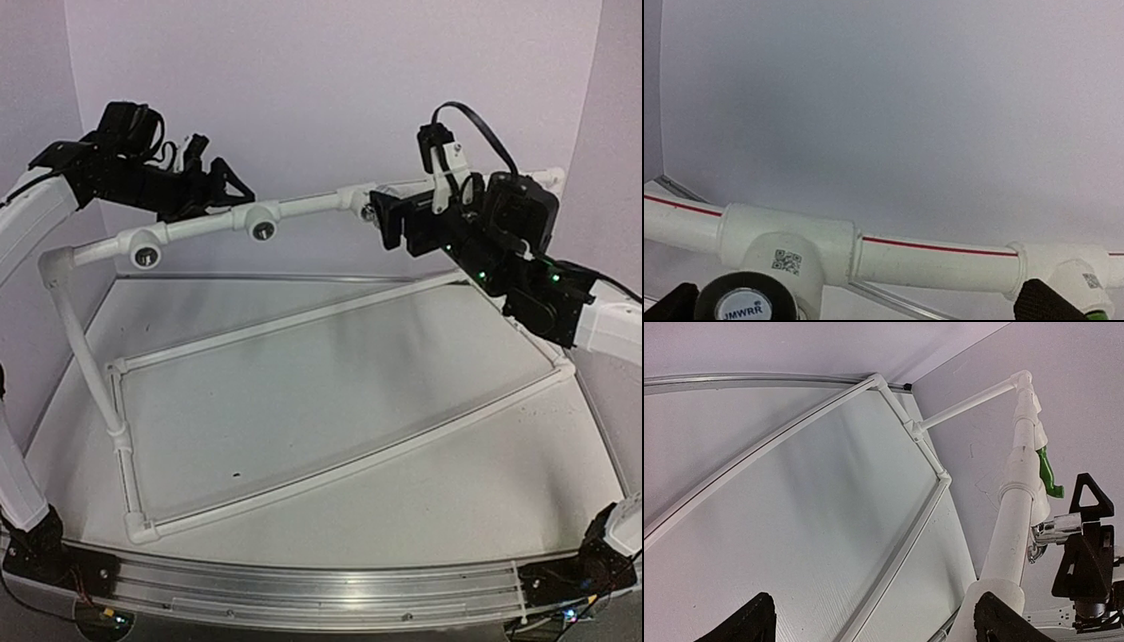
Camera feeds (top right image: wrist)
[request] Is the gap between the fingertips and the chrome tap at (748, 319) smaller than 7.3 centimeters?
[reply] yes
